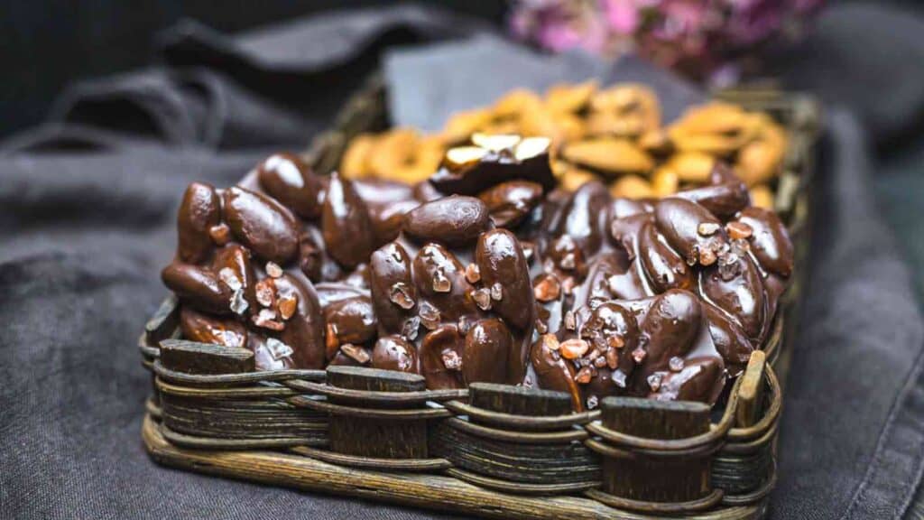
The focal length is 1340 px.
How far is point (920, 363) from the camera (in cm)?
41.2
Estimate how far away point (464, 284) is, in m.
0.334
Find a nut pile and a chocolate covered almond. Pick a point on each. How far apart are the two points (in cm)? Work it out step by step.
Nut pile: at (485, 273), depth ≈ 33.0 cm
Chocolate covered almond: at (346, 224), depth ≈ 35.6 cm
Gap in the image plane ≈ 3.9 cm
Depth gap = 35.6 - 33.0 = 2.6 cm
Straight-line distance = sqrt(gap in the image plane^2 + depth gap^2) = sqrt(3.9^2 + 2.6^2) = 4.7 cm
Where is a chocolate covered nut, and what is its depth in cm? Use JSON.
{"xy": [495, 166], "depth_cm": 36.0}
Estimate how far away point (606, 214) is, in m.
0.362
